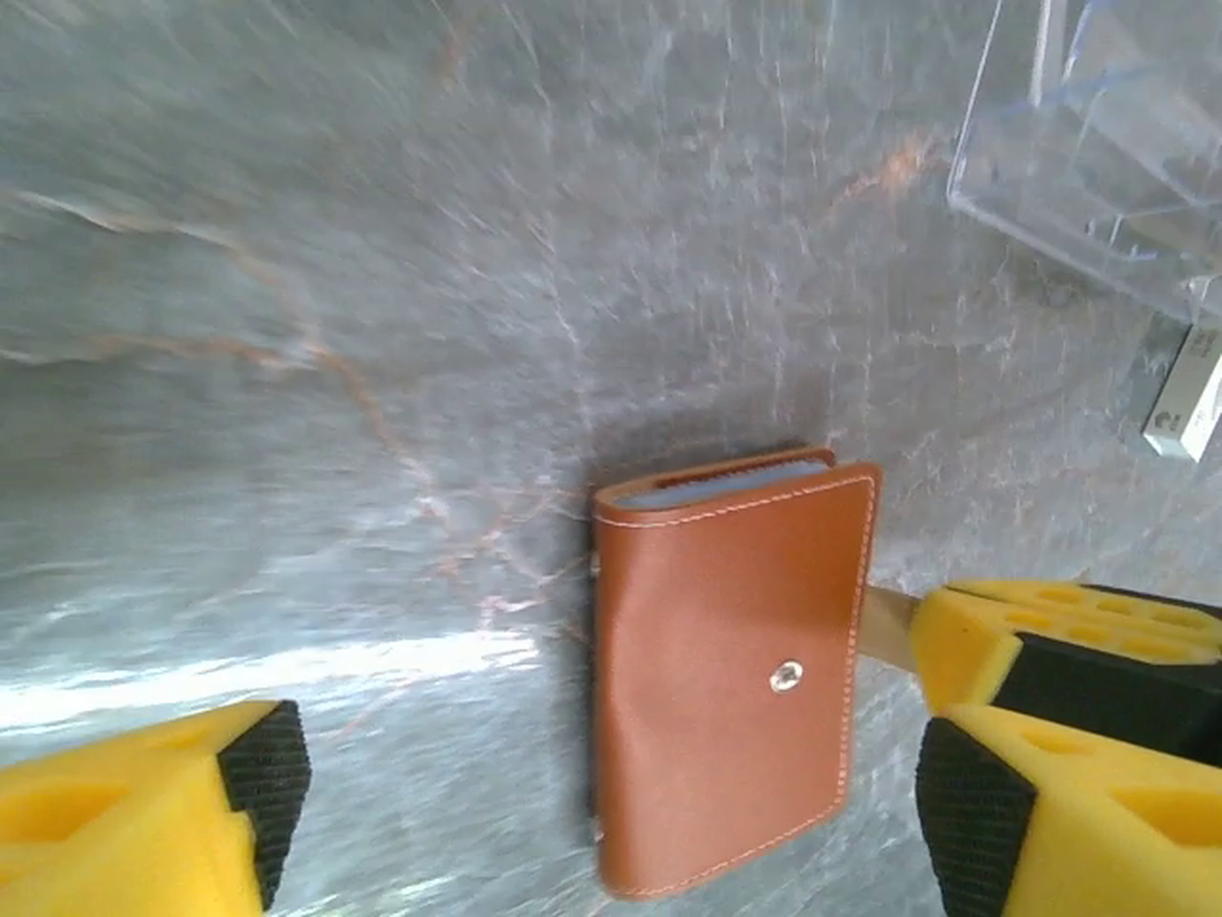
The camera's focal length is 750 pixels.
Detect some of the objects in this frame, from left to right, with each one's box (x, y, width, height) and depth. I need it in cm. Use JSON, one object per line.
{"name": "brown leather wallet", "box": [594, 449, 286, 449], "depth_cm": 17.0}
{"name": "clear plastic container", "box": [949, 0, 273, 321], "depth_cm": 24.0}

